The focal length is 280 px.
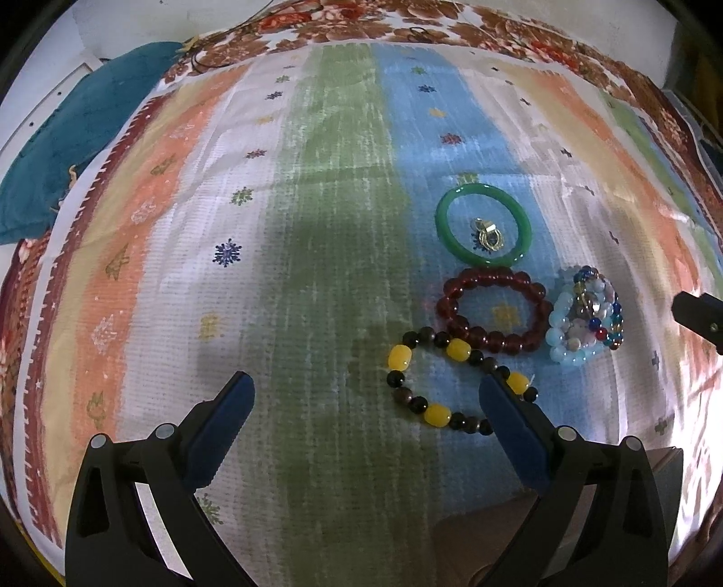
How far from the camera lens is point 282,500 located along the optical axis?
0.12 m

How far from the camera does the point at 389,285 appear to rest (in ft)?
0.56

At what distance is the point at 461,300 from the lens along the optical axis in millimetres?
168

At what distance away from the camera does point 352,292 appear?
0.17m

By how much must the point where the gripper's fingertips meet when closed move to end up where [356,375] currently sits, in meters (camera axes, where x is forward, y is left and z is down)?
(0.018, 0.005, 0.008)

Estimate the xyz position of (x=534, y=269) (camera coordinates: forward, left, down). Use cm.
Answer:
(17.2, -12.0, -2.0)

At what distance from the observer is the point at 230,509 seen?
109 mm

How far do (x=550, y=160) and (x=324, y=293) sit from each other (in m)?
0.26

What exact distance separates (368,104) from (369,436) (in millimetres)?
311

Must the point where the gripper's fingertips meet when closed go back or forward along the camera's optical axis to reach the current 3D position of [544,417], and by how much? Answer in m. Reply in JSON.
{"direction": "back", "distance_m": 0.060}

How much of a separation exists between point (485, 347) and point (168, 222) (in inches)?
10.57

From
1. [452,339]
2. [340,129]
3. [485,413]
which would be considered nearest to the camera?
[485,413]

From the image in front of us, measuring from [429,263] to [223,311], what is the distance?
0.14 metres

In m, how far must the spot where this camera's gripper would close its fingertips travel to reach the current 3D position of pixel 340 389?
0.02

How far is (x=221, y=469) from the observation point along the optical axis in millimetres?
120

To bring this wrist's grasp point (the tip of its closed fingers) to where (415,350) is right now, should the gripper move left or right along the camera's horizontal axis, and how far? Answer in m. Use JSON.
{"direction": "right", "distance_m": 0.028}

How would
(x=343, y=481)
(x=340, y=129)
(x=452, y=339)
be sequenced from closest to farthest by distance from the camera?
(x=343, y=481) → (x=452, y=339) → (x=340, y=129)

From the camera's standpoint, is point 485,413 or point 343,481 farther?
point 343,481

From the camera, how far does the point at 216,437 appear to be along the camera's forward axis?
2.85 inches

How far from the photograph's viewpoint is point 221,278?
0.17 m

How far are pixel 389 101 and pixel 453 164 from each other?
12.3 cm

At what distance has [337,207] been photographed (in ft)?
0.65

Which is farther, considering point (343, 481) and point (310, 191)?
point (310, 191)

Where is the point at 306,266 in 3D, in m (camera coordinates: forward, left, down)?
(0.178, 0.039, -0.021)

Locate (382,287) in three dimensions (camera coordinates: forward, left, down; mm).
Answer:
(172, -10, -6)

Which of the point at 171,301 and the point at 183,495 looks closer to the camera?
the point at 183,495

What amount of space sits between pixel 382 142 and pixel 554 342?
0.21 metres
